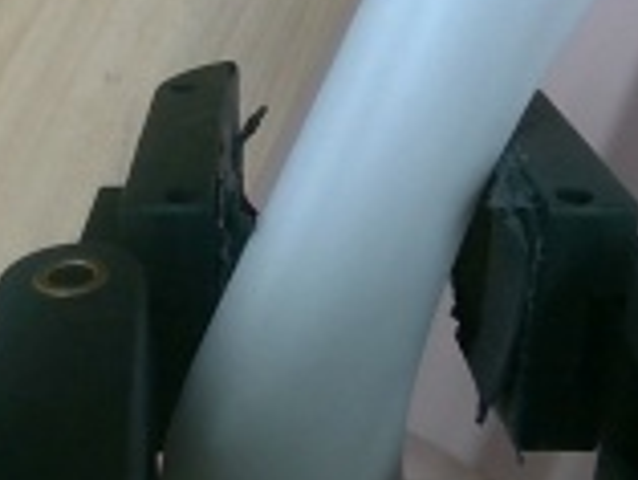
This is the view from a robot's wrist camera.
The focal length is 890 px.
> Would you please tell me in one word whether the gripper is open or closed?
Open
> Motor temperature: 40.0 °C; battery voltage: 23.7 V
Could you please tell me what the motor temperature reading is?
The motor temperature is 40.0 °C.
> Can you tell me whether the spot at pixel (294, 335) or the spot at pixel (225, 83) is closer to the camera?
The spot at pixel (294, 335)
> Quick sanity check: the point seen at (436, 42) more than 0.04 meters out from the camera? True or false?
True
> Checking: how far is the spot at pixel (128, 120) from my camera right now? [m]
0.336 meters
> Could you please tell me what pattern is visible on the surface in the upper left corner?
Light wood-like grain
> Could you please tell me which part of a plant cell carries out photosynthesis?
The chloroplast
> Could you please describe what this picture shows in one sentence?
A smooth, pale, slightly curved object passes diagonally between two dark gripper jaws with ragged inner edges, above a light wood-like surface.
